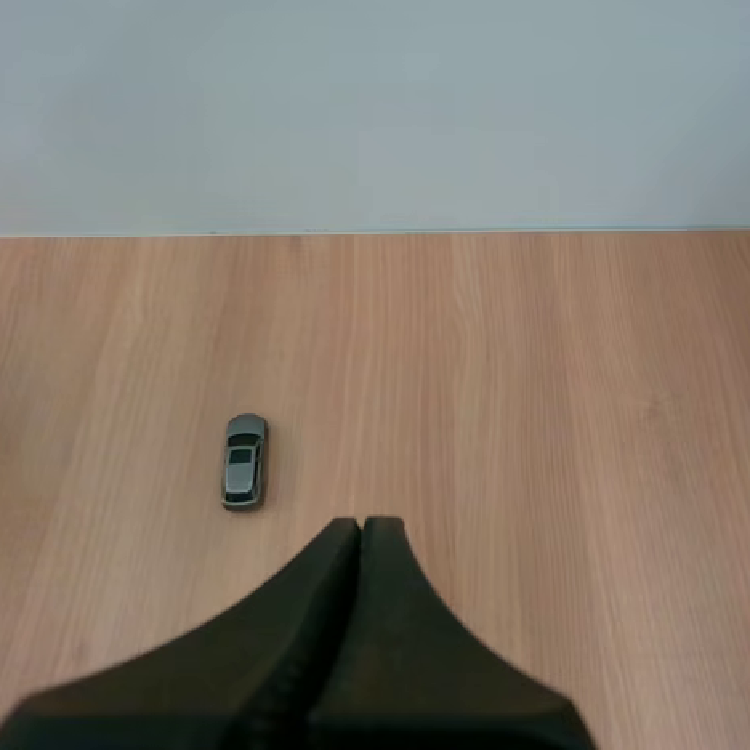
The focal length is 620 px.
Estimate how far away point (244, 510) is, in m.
0.408
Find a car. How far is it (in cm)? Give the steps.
Position in the image: (247, 430)
Edges: (243, 509), (248, 413)
Apparent span = √((248 - 243)² + (509 - 413)²) = 96 px
Real span ≈ 6.7 cm
Depth = focal length × real span / apparent span = 620 × 6.7 / 96 = 43.3 cm
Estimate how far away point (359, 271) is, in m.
0.504
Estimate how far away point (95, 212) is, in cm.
50.3
